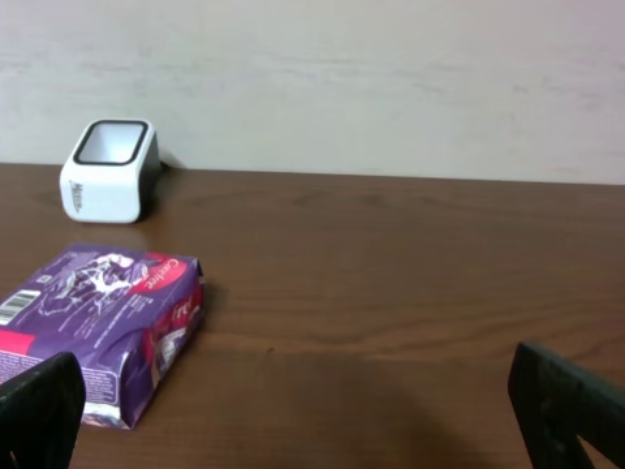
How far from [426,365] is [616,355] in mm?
152

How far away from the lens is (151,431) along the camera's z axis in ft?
0.843

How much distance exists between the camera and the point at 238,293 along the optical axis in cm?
37.5

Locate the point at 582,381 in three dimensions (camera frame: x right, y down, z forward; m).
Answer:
(0.049, 0.027, 0.079)

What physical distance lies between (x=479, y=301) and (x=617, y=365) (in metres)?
0.105

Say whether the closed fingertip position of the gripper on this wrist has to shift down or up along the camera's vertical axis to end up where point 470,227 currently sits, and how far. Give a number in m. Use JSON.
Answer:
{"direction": "up", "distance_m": 0.043}

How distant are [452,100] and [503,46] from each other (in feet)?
0.271

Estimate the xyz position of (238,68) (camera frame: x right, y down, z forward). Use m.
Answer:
(-0.094, -0.212, 0.532)

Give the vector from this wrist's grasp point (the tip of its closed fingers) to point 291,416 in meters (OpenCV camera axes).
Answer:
(-0.009, 0.083, 0.179)

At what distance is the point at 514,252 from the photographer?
0.459 m

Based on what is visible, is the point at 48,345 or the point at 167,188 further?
the point at 167,188

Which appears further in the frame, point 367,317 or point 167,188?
point 167,188

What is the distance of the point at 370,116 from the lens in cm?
56.7

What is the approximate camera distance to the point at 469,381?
307 millimetres

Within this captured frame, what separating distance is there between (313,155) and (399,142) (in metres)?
0.119

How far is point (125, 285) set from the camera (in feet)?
0.940

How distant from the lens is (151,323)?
259 millimetres

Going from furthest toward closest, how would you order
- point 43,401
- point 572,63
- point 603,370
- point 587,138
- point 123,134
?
1. point 587,138
2. point 572,63
3. point 123,134
4. point 603,370
5. point 43,401

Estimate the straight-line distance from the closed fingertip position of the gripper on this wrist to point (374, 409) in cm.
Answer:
20.9

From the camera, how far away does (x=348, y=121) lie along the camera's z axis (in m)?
0.570

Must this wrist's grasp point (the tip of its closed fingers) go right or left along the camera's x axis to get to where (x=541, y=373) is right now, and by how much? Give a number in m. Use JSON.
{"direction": "right", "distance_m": 0.053}

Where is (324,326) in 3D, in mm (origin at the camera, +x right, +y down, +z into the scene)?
(10, 75, 347)

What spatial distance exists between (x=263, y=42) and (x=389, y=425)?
448 mm

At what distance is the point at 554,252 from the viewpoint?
0.462 metres

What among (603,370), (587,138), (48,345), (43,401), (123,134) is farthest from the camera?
(587,138)

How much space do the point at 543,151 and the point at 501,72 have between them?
0.132 metres

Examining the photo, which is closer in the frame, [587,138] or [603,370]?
[603,370]
